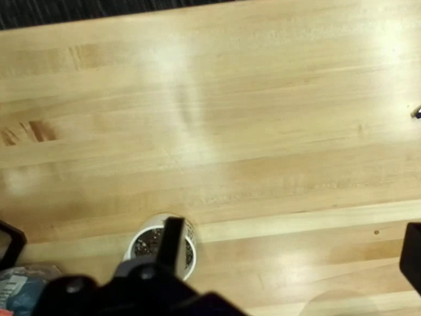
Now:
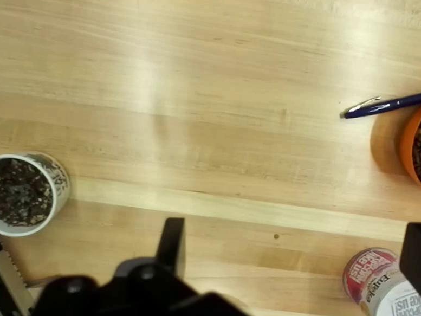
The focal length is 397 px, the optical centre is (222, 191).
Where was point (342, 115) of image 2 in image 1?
[413, 115]
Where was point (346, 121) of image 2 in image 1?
[418, 120]
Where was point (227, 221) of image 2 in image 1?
[330, 230]
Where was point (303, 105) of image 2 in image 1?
[375, 117]
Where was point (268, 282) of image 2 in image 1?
[377, 272]
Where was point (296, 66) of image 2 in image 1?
[362, 85]
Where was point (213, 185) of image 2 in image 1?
[311, 204]
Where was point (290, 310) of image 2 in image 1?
[401, 291]
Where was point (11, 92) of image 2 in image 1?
[132, 173]
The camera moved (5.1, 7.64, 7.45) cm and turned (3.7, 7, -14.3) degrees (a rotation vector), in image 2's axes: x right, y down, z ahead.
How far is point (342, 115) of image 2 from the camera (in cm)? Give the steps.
In image 1: (413, 115)
Lens distortion: small
Without the rotation = (413, 115) rotated by (-3.7, -7, 14.3) degrees = (365, 185)
Shift in y = 185 - 115 = 70 px
Pixels from centre = 185 - 191 = -6 px
Depth = (focal length * move down - pixels from centre * move ahead) / shift = (397 * 7.64 - (-6) * 7.45) / 70 = (3033.08 - (-44.7)) / 70 = 3077.78 / 70 = 44.0 cm
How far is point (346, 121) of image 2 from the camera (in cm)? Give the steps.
In image 1: (418, 120)
Lens distortion: small
Without the rotation = (418, 120) rotated by (-3.7, -7, 14.3) degrees = (368, 191)
Shift in y = 191 - 121 = 70 px
Pixels from centre = 191 - 191 = 0 px
Depth = (focal length * move down - pixels from centre * move ahead) / shift = (397 * 7.64 - 0 * 7.45) / 70 = (3033.08 - 0) / 70 = 3033.08 / 70 = 43.3 cm
